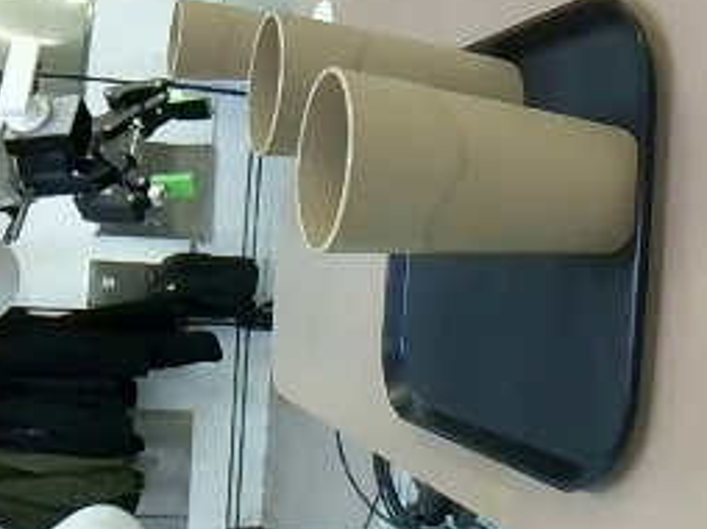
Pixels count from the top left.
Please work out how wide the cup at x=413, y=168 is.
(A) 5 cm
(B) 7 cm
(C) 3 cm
(B) 7 cm
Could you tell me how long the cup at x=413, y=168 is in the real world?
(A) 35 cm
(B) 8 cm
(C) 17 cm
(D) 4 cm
(C) 17 cm
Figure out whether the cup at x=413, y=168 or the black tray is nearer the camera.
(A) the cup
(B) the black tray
(A) the cup
